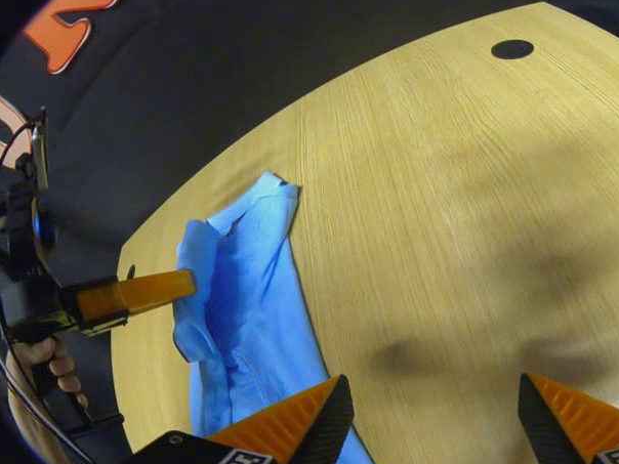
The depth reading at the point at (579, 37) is 23 cm.
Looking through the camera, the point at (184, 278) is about 32 cm away.
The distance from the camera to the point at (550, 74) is 23 cm.
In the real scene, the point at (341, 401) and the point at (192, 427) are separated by 33 cm, point to point.
